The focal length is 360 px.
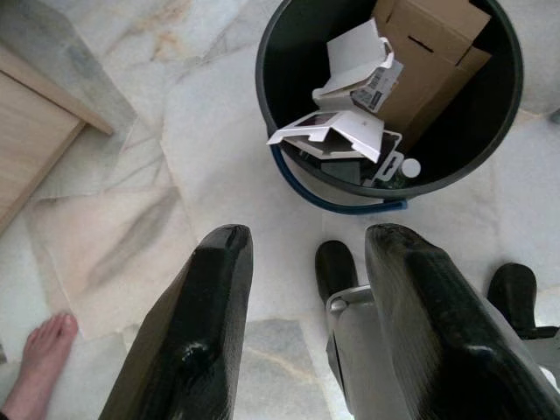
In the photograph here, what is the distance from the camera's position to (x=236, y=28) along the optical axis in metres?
0.748

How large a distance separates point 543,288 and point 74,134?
89.8 cm

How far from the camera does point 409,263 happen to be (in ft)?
0.233

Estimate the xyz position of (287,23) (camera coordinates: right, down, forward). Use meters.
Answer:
(0.009, -0.229, 0.439)

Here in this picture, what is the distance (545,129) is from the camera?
2.145 feet

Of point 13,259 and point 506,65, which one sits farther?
point 13,259

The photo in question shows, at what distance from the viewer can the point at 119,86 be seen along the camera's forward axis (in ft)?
2.476

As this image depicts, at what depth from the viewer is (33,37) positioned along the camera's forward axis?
80.1 cm

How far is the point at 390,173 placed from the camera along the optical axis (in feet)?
1.745

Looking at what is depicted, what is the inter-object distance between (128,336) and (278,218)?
367 mm

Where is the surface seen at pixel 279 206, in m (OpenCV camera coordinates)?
(-0.001, -0.003, 0.682)

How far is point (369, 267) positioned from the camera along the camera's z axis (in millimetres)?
101

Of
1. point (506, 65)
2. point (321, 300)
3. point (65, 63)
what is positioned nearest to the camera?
point (506, 65)

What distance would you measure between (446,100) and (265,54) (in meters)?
0.268

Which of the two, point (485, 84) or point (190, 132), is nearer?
point (485, 84)

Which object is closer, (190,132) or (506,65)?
(506,65)

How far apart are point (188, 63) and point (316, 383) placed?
678 mm

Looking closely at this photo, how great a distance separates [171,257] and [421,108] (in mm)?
516

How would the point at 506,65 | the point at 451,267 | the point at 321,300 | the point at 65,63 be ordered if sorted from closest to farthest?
the point at 451,267 < the point at 506,65 < the point at 321,300 < the point at 65,63

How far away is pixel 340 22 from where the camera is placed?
502mm

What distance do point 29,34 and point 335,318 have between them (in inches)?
36.76

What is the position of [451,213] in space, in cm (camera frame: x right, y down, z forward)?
(31.4, 1.2, 64.2)

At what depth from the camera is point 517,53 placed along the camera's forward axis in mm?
392
